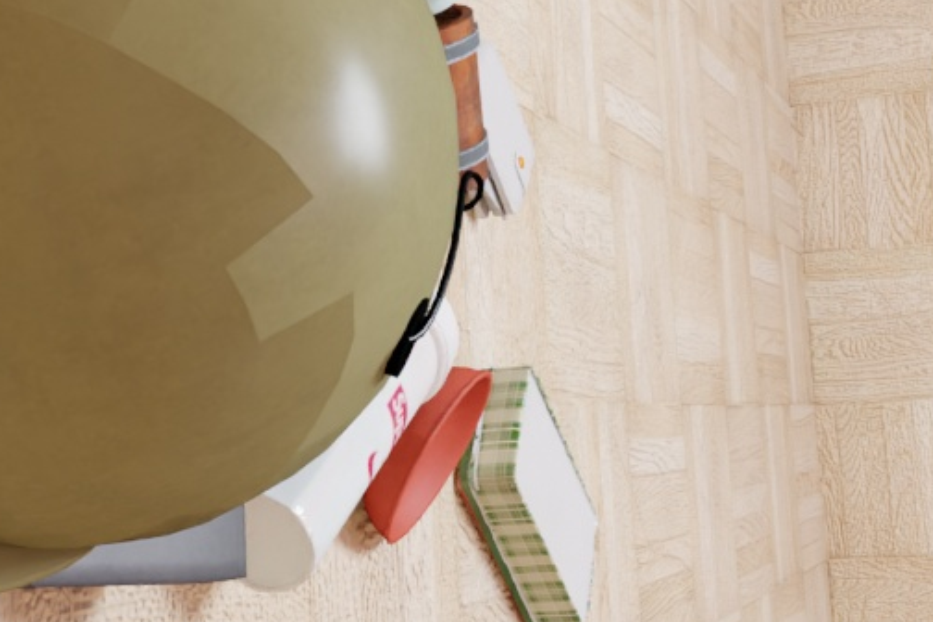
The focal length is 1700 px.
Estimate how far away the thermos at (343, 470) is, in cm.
91.0
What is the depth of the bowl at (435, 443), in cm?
104.1
